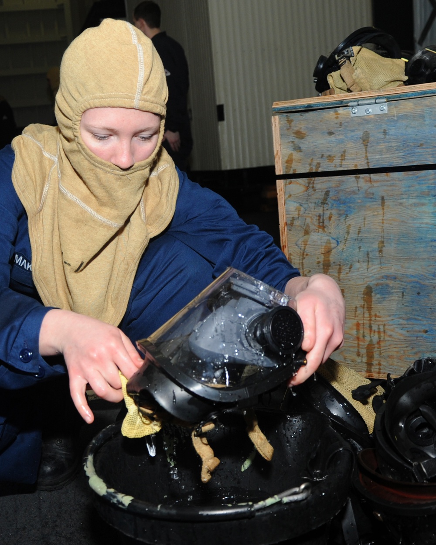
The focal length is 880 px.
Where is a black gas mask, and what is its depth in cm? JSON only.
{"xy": [220, 351], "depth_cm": 110.3}
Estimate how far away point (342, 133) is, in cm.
180.2
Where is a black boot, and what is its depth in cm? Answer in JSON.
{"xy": [59, 437], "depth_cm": 163.4}
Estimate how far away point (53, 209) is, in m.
1.41
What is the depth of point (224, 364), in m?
1.10
